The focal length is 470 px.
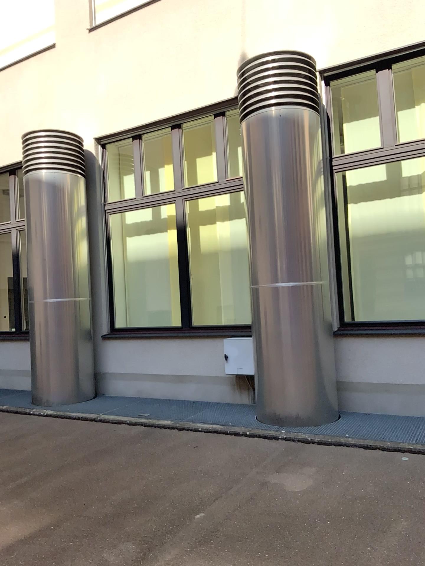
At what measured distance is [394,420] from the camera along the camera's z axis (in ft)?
14.3

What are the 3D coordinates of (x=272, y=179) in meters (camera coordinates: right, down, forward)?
(0.55, -0.96, 4.41)

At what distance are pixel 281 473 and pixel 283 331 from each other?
1.36 meters

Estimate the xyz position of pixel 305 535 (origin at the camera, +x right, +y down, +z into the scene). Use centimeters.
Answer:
(49, 135, 251)

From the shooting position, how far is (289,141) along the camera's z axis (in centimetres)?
446

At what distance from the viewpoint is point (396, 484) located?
3055 millimetres

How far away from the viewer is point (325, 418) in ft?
14.9

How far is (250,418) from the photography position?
464cm

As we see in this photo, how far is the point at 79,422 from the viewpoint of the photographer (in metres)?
4.98

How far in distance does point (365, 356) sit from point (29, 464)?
10.9 ft

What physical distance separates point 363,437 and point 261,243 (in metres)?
1.89

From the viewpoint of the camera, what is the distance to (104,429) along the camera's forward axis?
4.72 metres

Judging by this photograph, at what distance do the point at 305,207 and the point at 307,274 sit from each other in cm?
63

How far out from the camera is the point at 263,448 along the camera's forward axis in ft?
12.7

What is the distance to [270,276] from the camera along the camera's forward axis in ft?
14.4

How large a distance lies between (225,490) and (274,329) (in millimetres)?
1636

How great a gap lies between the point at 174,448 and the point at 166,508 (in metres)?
1.09

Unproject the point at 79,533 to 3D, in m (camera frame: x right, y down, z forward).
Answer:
(-0.76, 1.44, 2.70)
